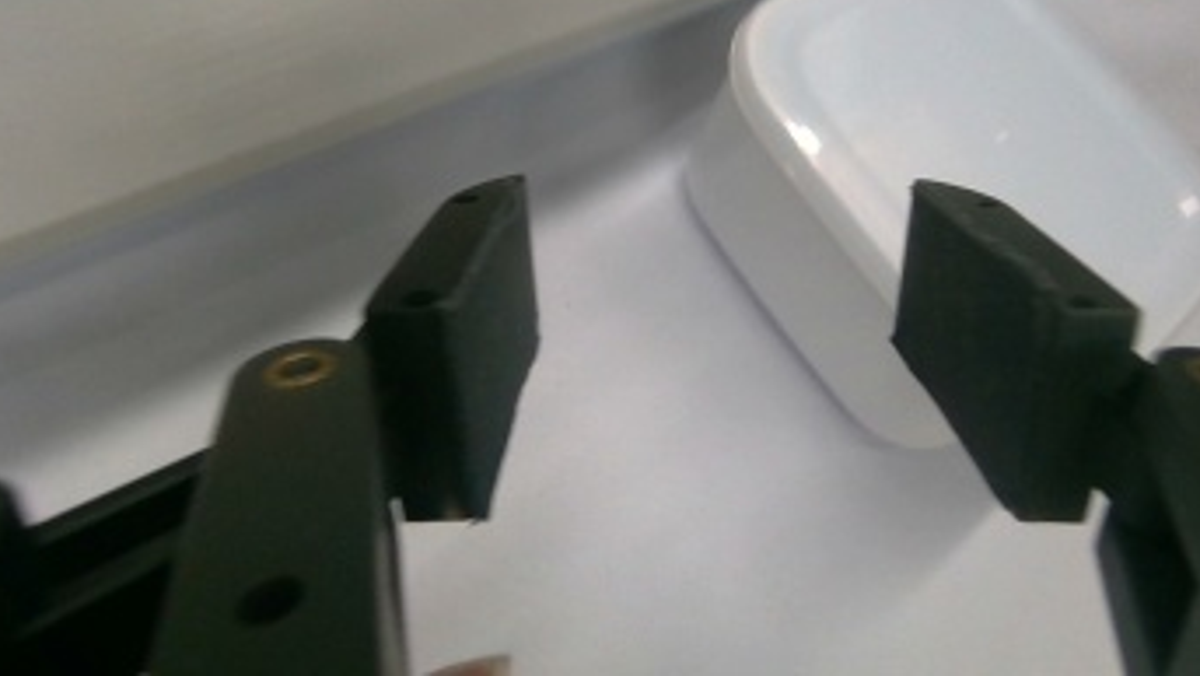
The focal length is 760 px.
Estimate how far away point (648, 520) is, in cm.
18.9
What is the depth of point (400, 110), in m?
0.210
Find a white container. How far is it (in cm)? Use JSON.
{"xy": [911, 75], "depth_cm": 19.5}
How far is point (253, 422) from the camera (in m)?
0.069
